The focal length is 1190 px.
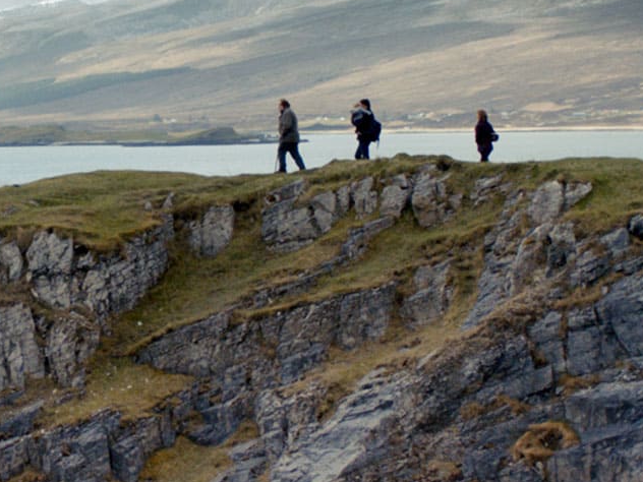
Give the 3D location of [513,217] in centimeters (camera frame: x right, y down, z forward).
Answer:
(620, -77, 3890)

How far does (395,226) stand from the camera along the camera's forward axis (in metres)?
41.8

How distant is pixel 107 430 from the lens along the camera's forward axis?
120 feet

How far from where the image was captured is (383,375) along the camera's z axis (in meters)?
34.2

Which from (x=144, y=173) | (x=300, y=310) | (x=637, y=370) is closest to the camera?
(x=637, y=370)

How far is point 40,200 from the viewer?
4622 cm

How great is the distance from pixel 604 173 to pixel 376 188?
8.19 metres

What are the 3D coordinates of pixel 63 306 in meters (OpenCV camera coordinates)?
(-8.79, 2.24, 40.12)

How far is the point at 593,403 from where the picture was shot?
105 ft

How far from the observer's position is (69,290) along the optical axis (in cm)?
4038

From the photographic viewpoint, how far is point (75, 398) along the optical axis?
37927 mm

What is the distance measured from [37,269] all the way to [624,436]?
20.5 meters

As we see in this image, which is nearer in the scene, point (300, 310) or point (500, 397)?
point (500, 397)

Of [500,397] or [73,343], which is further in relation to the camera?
[73,343]

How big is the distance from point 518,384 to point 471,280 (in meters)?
5.71

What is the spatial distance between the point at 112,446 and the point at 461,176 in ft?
50.2

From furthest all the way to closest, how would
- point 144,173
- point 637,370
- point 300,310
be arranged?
point 144,173 > point 300,310 > point 637,370

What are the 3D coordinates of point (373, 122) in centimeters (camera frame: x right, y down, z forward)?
(197, -450, 4538)

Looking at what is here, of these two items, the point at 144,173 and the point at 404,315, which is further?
the point at 144,173

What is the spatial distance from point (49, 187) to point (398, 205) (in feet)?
50.0

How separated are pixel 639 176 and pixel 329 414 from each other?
520 inches

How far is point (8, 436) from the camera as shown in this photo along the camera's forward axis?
121 feet

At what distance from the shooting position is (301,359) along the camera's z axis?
1482 inches
